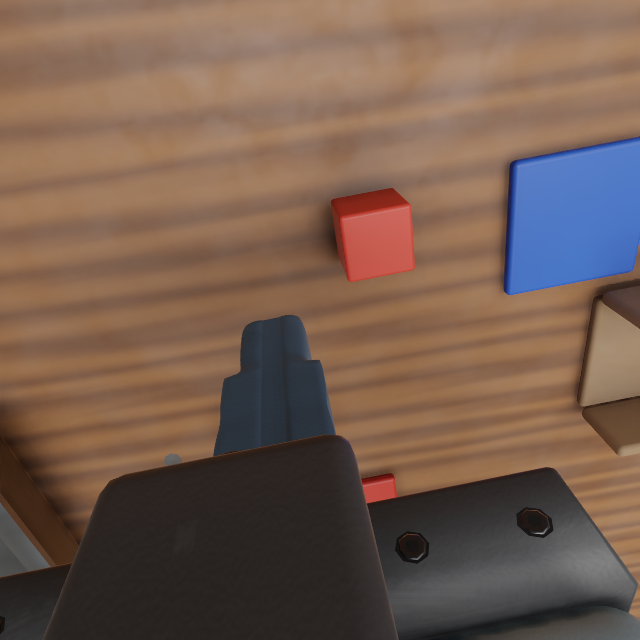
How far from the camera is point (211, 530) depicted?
0.150ft

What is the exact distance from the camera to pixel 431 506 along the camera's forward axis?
0.225ft

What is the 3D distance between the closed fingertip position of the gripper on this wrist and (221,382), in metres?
0.14

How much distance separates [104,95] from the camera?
20.6cm

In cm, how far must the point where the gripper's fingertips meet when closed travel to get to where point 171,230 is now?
12.0

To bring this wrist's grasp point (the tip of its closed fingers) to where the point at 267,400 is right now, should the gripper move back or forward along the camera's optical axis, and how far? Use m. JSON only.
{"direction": "back", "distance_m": 0.044}

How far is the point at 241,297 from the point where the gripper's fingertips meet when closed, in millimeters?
113

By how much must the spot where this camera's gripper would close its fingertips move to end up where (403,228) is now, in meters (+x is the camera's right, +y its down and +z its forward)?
(0.054, -0.055, 0.058)

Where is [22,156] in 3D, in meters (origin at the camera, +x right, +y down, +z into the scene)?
(-0.143, -0.078, 0.215)

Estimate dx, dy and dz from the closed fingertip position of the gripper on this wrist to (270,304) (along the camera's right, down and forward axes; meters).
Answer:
(-0.015, -0.020, 0.110)

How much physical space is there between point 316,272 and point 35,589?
0.21m

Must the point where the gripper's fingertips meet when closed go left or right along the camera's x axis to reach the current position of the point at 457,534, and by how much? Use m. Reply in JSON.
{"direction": "right", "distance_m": 0.034}

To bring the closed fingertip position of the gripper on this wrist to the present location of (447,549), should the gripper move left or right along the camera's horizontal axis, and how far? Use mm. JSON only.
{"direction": "right", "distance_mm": 32}

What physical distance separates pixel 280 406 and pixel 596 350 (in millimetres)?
272

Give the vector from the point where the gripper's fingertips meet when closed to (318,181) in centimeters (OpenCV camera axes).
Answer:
(1.3, -8.4, 7.8)

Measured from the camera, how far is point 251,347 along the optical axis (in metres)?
0.14

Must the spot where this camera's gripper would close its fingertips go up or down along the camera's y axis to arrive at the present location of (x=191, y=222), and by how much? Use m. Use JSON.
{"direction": "up", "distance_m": 0.063}

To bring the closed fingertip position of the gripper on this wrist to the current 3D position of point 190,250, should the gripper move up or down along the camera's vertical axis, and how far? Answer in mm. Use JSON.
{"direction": "up", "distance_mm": 49}

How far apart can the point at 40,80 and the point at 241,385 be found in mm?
182

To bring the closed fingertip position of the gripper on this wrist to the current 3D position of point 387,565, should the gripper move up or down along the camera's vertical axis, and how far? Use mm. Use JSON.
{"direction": "down", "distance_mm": 23}
